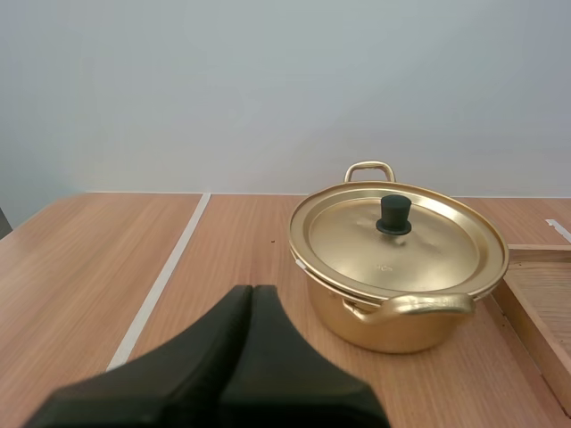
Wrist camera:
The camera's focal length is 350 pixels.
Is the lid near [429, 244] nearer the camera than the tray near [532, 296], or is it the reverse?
lid
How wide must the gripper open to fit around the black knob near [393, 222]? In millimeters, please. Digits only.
20
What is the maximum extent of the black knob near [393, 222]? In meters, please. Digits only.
0.032
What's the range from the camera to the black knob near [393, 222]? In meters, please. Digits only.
0.269
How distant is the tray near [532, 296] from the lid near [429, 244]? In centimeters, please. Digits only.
12.7
